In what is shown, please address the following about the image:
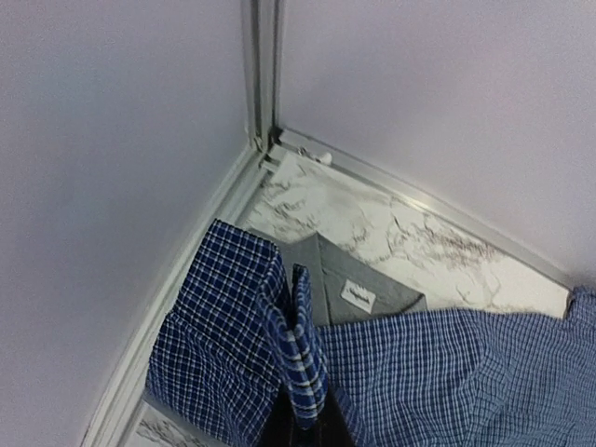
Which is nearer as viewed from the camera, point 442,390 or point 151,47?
point 151,47

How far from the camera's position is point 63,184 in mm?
147

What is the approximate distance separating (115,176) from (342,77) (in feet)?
0.76

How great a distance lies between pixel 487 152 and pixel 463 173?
47mm

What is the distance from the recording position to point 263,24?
10.07 inches

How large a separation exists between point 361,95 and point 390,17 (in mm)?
99

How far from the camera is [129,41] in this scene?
14.5cm

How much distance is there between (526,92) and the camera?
20.5cm

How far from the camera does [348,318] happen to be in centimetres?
27.6

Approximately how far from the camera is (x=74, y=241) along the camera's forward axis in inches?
6.78

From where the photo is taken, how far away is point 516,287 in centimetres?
34.0

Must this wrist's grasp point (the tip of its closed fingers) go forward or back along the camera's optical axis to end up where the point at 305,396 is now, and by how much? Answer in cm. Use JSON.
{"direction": "back", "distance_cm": 2.5}

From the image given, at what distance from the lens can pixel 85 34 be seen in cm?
11.3

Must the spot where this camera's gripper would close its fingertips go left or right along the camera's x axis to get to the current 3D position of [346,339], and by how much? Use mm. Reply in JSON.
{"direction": "right", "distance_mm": 36}

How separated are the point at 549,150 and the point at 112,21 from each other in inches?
14.35

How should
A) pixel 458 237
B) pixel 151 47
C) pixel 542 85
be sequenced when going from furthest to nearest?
pixel 458 237, pixel 542 85, pixel 151 47

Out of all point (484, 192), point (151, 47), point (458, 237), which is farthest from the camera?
point (458, 237)

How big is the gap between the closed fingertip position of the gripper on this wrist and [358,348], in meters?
0.18

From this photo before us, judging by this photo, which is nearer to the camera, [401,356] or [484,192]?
[401,356]

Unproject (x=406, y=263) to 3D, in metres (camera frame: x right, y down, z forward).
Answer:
(0.115, 0.038, 0.340)

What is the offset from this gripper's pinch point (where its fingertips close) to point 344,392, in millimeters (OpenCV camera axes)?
(34, 88, 154)

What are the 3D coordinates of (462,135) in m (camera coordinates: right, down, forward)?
(0.162, -0.096, 0.283)

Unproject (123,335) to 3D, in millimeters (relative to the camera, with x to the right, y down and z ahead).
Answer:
(-185, 109, 274)

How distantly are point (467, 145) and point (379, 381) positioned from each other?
0.25 meters

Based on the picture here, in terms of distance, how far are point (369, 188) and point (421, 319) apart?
0.17 m

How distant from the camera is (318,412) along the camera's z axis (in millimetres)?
69

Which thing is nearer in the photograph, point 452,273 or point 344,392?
point 344,392
